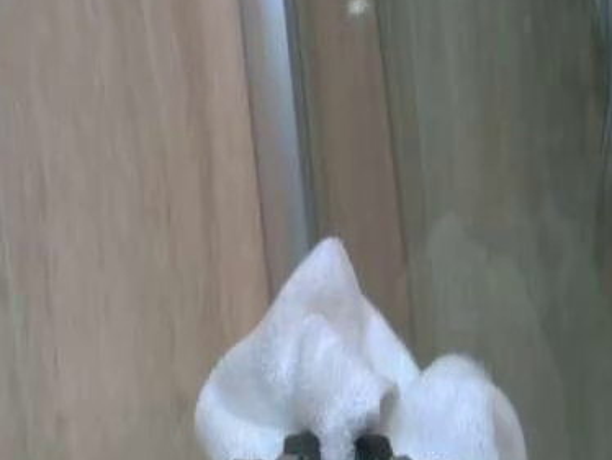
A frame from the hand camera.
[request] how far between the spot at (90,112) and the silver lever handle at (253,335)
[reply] not found
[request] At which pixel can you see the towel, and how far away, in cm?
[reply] (342,382), 20.6 cm
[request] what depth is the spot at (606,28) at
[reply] around 47.3 cm
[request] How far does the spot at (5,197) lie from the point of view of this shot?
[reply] around 25.1 cm
